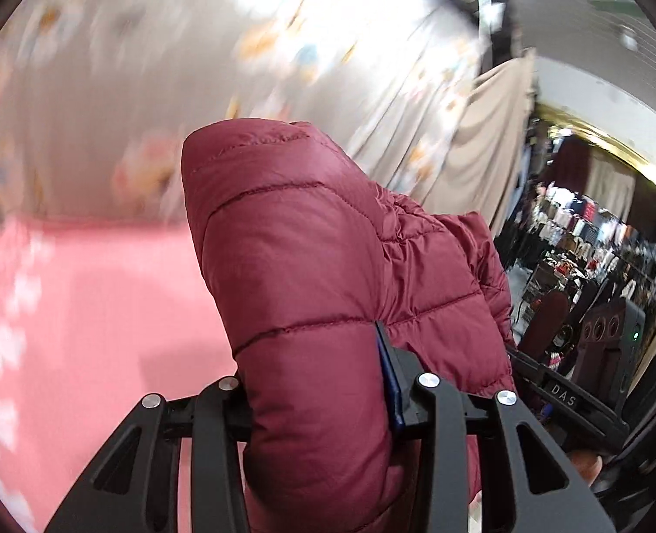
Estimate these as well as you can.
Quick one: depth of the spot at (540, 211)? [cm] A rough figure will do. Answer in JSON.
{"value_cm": 313}
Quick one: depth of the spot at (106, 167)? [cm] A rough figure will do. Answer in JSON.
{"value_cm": 41}
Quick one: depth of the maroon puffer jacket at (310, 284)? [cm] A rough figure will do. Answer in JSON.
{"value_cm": 9}
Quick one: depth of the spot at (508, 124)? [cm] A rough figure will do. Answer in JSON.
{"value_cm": 91}
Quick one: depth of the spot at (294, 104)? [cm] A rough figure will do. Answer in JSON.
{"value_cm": 62}
